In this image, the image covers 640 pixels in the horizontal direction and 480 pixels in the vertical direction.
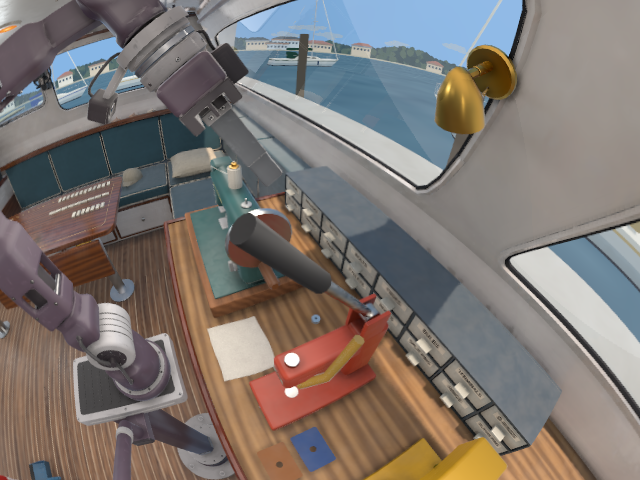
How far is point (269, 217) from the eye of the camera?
50.7 centimetres

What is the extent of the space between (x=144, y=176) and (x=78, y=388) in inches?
84.70

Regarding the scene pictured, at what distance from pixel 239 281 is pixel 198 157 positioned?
1742 millimetres

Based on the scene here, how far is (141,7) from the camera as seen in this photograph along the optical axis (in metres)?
0.115

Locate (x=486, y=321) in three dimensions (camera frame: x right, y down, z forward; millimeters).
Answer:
(394, 193, 537)

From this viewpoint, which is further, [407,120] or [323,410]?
[407,120]

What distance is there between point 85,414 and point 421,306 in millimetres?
754

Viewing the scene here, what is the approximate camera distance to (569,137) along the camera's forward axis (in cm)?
22.9

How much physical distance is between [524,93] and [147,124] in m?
2.612

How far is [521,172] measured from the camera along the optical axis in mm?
349

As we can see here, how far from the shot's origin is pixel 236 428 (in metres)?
0.444

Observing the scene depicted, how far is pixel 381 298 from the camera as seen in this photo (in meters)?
0.658

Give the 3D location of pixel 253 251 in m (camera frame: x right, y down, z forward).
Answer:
(-0.050, 0.009, 0.197)

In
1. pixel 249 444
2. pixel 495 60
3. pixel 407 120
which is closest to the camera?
pixel 495 60

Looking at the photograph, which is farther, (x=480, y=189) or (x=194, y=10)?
(x=194, y=10)

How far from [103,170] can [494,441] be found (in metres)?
3.055

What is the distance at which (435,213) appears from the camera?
0.695 m

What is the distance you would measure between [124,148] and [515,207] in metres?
2.740

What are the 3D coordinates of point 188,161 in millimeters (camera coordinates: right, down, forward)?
(-1074, -641, 1970)

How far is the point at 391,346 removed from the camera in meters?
0.631

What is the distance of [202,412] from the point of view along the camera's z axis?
1131mm

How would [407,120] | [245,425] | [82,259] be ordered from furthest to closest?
[407,120], [82,259], [245,425]

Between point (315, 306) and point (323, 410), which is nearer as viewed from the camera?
point (323, 410)
